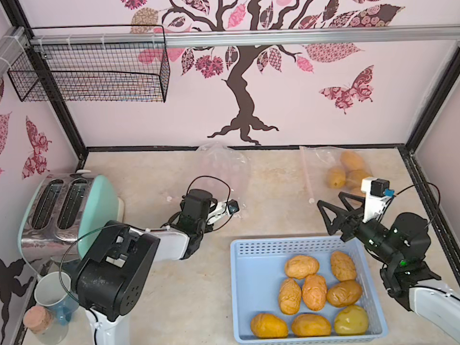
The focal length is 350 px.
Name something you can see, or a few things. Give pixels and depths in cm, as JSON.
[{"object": "yellow green potato", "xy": [352, 317], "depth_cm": 82.2}, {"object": "black wire basket", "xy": [129, 72], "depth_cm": 80.3}]
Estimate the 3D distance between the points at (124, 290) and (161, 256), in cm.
14.5
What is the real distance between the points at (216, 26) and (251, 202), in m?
0.516
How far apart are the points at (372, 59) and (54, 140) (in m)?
1.018
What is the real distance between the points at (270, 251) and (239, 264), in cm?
9.1
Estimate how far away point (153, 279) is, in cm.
93.1
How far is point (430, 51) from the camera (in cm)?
102.4
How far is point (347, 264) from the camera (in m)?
0.897
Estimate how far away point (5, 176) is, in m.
0.848
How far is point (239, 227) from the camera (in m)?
1.023
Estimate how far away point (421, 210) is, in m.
1.070
